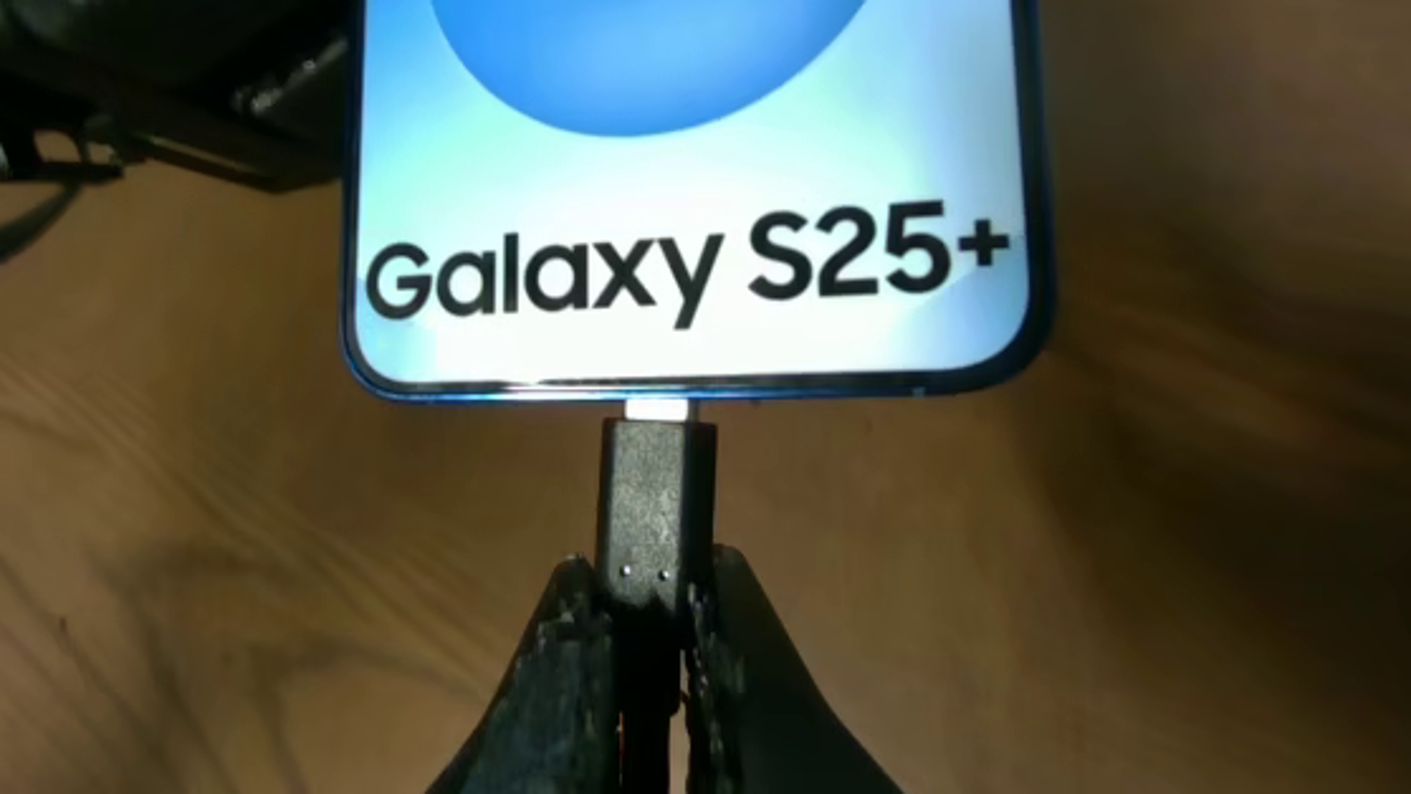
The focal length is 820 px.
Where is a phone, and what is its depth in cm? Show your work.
Location: (694, 188)
Edge pixels: (352, 142), (1043, 142)
Size in pixels = 1043 - 352 = 691 px
True size ≈ 7.4 cm
Distance from the camera = focal length × true size / size in pixels = 820 × 7.4 / 691 = 8.8 cm
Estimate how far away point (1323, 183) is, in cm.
27.7
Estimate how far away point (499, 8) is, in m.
0.092
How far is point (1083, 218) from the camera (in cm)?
29.8
